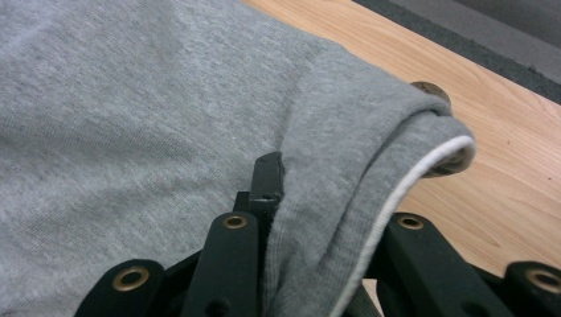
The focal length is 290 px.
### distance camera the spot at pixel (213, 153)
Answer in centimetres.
Roughly 13 centimetres from the viewpoint.

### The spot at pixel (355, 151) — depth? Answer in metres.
About 0.07 metres from the camera.

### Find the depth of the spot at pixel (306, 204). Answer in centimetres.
It's roughly 7 centimetres from the lens.

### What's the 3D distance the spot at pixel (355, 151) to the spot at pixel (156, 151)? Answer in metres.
The distance is about 0.09 metres.

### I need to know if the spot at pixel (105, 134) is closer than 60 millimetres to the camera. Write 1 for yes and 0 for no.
0

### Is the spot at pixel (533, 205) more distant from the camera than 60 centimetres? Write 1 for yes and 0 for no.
0

